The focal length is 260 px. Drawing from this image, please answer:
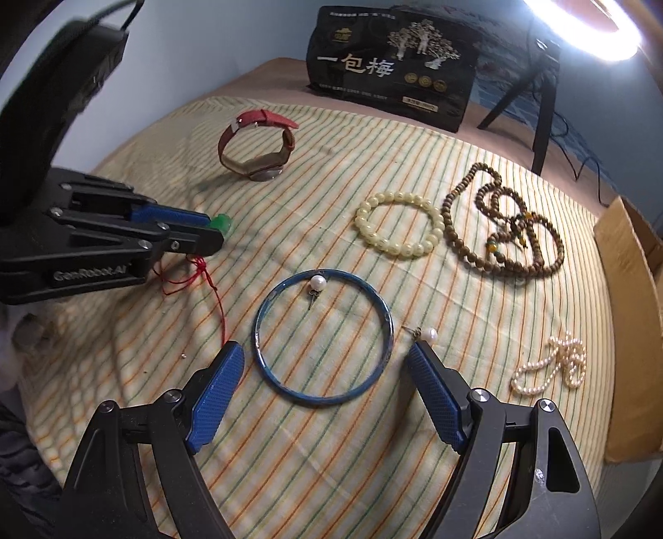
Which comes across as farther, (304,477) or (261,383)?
(261,383)

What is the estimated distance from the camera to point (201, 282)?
13.8 cm

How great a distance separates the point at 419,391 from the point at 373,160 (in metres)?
0.183

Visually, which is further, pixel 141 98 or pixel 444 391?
pixel 141 98

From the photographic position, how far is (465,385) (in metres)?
0.076

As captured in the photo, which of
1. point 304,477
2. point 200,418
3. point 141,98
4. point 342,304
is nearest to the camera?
point 200,418

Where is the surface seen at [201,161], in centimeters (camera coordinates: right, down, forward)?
(-12.0, -10.9, 20.6)

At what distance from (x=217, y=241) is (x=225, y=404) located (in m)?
0.101

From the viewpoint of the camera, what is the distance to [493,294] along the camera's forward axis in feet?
0.432

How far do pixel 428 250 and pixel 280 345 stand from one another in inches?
3.99

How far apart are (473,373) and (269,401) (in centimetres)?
10.2

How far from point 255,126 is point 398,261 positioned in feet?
0.433

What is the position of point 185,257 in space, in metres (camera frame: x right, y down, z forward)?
(-0.092, -0.012, 0.149)

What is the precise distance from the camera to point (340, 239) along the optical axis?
0.506 feet

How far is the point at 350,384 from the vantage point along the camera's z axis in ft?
0.359

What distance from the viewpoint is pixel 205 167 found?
19.9 cm

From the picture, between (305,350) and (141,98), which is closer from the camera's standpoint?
(305,350)

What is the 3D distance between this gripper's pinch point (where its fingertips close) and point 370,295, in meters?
0.034

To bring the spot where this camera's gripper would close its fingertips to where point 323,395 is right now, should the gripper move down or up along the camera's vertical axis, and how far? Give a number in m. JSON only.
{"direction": "down", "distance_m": 0.018}

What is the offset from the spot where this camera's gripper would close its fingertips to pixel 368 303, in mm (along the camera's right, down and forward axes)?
(21, -22, 2)

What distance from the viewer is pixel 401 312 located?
0.128m

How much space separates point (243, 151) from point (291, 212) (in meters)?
0.101

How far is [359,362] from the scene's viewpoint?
0.377ft

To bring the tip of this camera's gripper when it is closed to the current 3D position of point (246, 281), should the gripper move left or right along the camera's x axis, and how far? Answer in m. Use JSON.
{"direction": "left", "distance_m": 0.046}

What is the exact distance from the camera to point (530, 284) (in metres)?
0.134

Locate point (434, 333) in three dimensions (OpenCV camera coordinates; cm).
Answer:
(5.5, 2.9, 11.8)

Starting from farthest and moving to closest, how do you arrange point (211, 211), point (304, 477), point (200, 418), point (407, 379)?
point (211, 211) → point (407, 379) → point (304, 477) → point (200, 418)
